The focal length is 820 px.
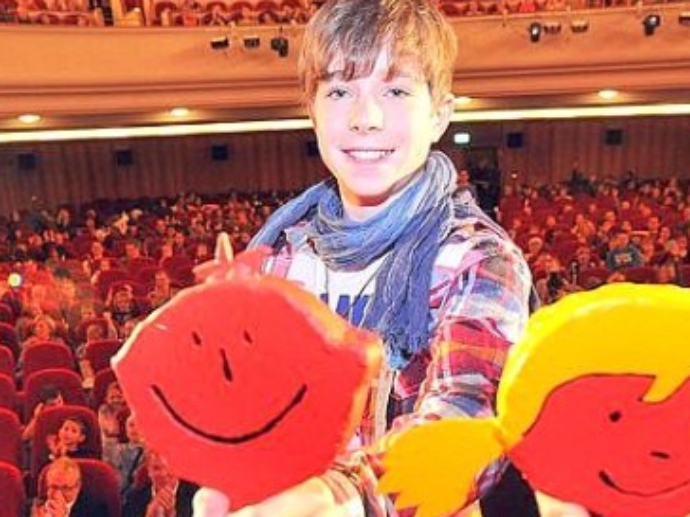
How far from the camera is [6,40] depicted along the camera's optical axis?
1061 centimetres

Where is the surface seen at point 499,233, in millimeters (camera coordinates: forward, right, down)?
(1096, 201, -28)

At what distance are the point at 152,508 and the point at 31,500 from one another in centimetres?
61

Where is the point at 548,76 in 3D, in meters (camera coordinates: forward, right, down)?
(11.82, 2.77, -2.44)

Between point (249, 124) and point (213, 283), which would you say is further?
point (249, 124)

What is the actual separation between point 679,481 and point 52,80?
11.4m

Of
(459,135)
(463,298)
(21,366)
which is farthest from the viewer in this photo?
(459,135)

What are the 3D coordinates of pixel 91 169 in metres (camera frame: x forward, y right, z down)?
(18.68, -5.74, -1.96)

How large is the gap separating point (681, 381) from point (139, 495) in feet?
10.5

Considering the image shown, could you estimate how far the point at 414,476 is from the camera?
70cm

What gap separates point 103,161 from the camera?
1871cm

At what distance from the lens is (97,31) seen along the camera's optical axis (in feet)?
37.5

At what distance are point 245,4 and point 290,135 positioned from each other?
544cm

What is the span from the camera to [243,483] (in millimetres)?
683

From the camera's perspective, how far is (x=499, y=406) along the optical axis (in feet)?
2.36

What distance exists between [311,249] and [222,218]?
13465mm

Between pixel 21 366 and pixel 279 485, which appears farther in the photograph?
pixel 21 366

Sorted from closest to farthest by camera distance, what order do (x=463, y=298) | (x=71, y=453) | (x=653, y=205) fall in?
(x=463, y=298) < (x=71, y=453) < (x=653, y=205)

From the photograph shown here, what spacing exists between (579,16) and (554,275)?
5334mm

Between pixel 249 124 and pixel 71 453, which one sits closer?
pixel 71 453

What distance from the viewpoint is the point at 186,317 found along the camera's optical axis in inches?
26.9

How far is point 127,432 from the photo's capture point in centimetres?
409

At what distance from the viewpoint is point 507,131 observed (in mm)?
18777
